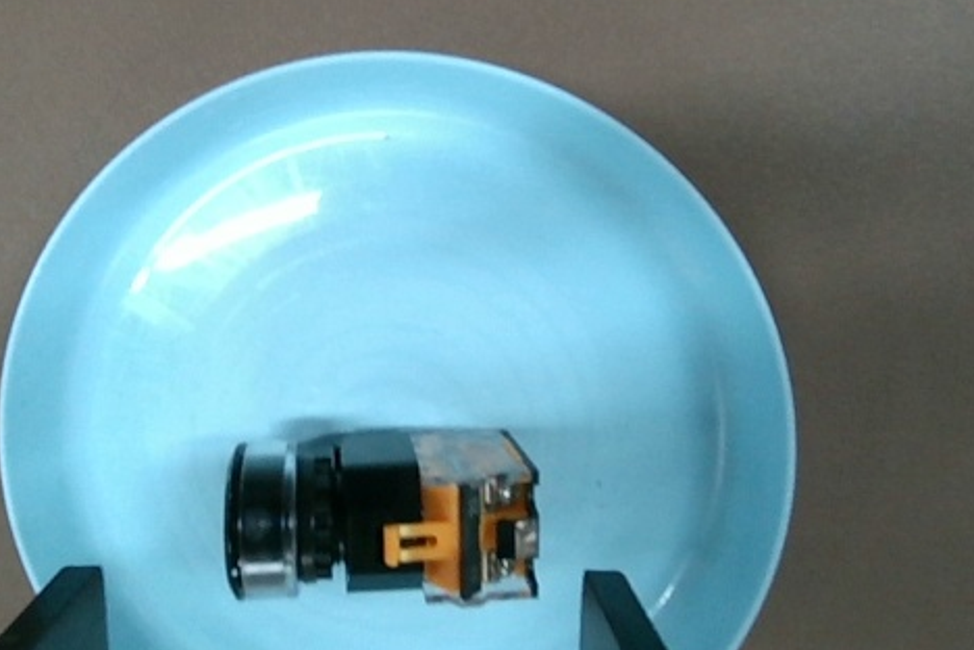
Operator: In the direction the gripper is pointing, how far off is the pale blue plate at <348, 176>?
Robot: ~3.5 cm
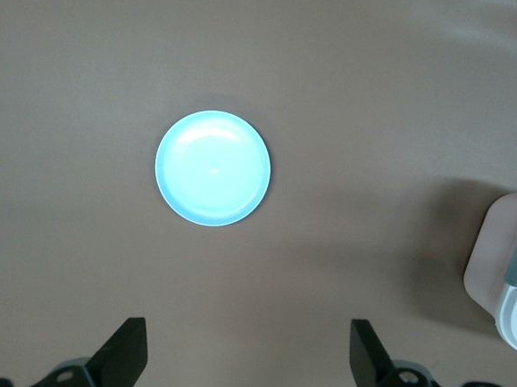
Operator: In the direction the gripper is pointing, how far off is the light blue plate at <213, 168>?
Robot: ~41.4 cm
